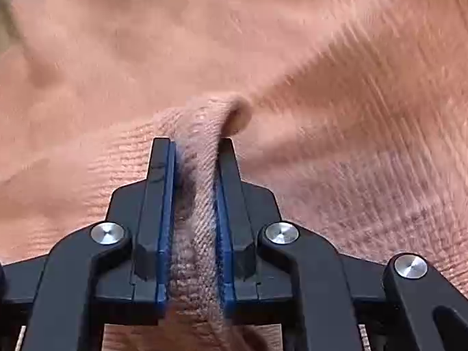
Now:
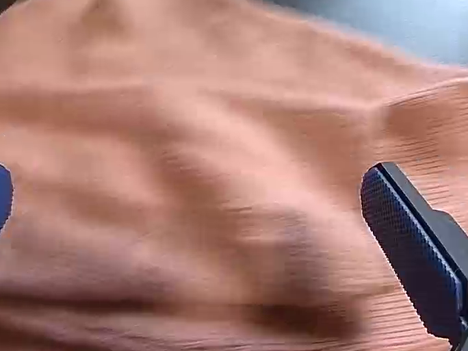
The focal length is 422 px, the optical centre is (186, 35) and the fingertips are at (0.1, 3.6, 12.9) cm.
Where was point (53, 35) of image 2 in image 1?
[14, 106]
